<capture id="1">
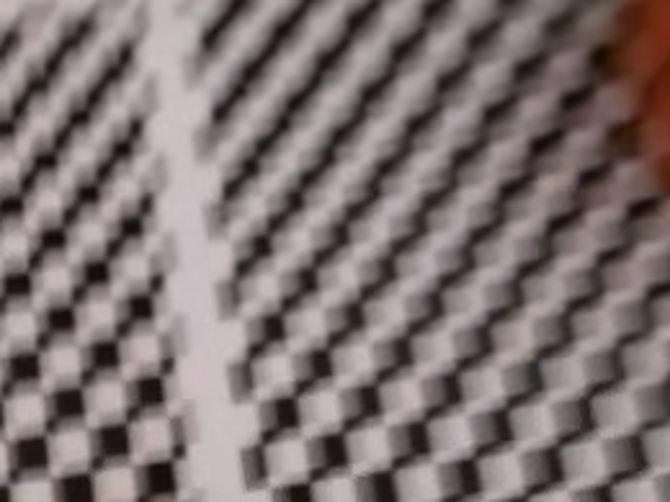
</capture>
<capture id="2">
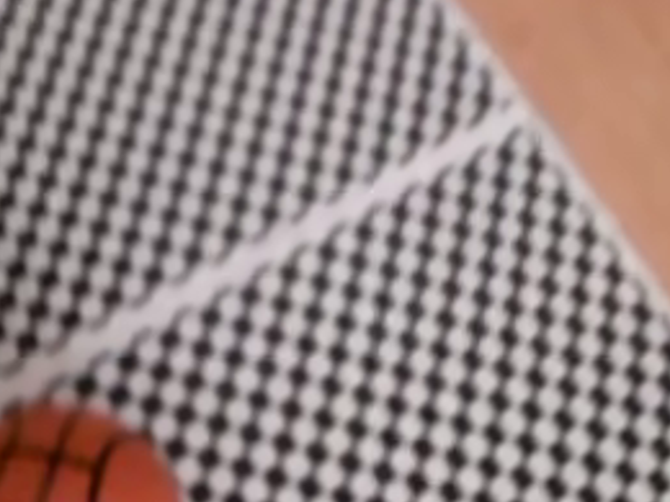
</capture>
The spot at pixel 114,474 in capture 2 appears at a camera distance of 18.6 centimetres.
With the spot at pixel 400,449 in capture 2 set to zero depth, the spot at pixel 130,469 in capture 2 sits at -6.2 centimetres.
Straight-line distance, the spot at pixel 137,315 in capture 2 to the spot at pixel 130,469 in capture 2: 5.9 centimetres.
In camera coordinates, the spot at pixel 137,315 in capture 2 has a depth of 24.0 centimetres.
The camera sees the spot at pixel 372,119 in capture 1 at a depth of 15.1 centimetres.
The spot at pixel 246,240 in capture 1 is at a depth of 14.7 centimetres.
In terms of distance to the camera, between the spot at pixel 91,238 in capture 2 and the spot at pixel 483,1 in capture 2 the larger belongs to the spot at pixel 483,1 in capture 2.
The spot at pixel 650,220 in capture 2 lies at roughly 28.0 centimetres from the camera.
